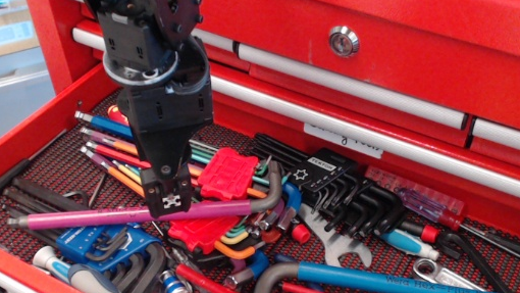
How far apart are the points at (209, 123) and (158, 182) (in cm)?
4.7
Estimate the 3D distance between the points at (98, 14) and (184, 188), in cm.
11.0
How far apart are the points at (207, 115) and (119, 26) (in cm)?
7.9
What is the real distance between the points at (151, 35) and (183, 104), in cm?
5.4
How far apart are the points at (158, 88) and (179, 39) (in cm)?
3.1
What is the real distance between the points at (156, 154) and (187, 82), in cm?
4.5
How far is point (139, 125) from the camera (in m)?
0.352
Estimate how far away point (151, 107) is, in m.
0.345
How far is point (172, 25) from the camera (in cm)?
30.5
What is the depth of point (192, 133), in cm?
36.2
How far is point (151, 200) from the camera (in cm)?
36.8
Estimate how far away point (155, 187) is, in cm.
35.9
